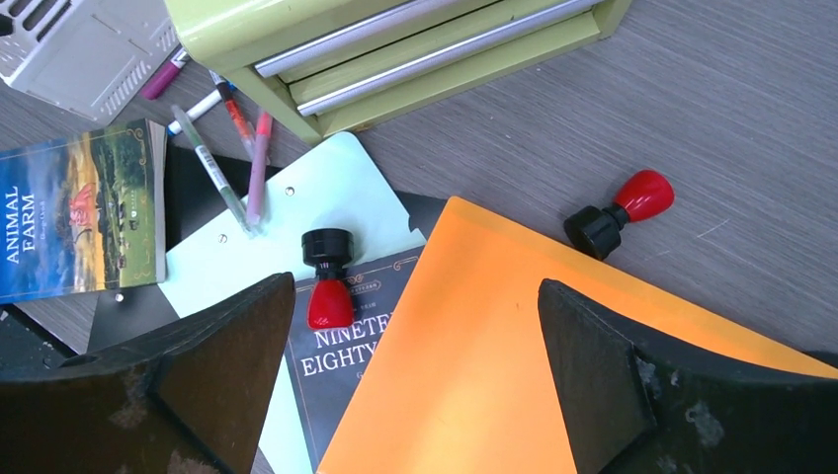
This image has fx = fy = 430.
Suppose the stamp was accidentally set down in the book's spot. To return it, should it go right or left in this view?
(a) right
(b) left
b
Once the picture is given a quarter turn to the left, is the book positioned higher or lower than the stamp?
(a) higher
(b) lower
a
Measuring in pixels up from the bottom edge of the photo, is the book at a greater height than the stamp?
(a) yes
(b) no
b
